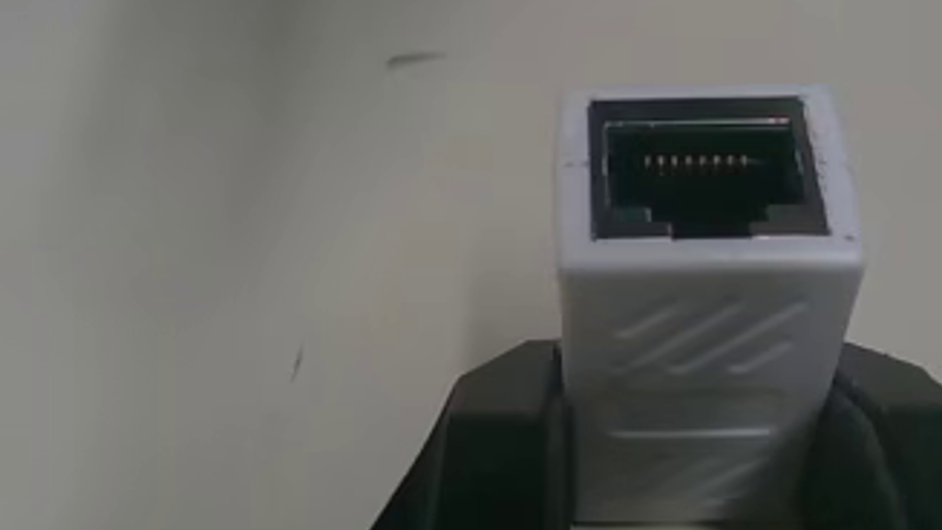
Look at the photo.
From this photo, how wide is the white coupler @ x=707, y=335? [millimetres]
About 20 mm.
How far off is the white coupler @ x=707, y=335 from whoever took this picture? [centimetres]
About 8.0 cm.
